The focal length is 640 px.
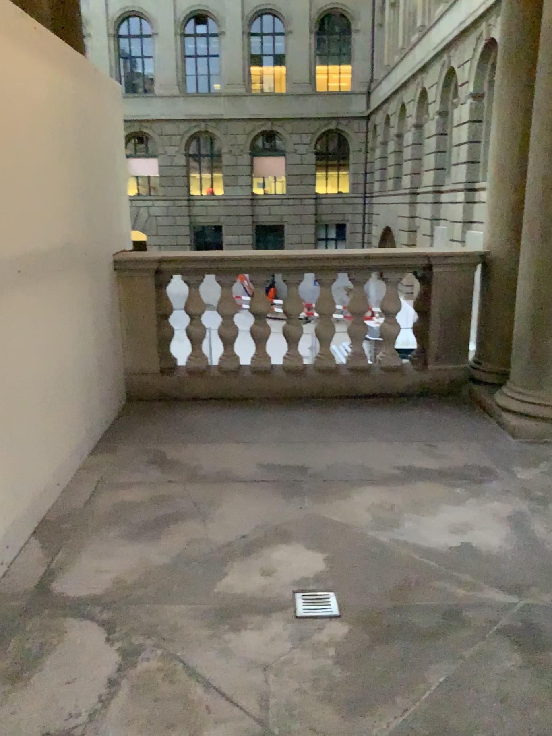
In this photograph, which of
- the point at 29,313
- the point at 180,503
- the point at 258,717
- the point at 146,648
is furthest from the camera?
the point at 180,503

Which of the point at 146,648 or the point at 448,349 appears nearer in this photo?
the point at 146,648

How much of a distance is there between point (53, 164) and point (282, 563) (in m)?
2.09

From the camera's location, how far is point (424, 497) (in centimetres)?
294

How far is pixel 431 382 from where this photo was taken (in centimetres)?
441

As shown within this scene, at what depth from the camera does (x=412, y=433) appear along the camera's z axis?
3.71 m

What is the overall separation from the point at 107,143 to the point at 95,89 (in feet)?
1.02

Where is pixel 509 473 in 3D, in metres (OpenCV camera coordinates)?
(1.15, 0.52, 3.19)

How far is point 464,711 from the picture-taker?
67.1 inches

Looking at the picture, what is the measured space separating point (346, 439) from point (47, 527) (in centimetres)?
168

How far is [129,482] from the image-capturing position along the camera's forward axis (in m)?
3.07

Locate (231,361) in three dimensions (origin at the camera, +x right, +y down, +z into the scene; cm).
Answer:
(-31, -5, 446)

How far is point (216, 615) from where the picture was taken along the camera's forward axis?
209 centimetres

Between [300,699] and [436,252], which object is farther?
[436,252]

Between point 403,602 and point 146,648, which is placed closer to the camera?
point 146,648

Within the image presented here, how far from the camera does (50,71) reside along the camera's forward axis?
301 cm

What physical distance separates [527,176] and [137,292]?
100 inches

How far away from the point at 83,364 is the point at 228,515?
1266mm

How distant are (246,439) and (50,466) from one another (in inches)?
43.8

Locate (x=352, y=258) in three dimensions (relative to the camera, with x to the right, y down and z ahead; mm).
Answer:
(500, -718, 4209)

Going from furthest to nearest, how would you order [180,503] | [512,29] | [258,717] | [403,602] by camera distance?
[512,29] → [180,503] → [403,602] → [258,717]

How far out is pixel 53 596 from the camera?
2184mm

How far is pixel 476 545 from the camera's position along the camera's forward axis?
252 centimetres
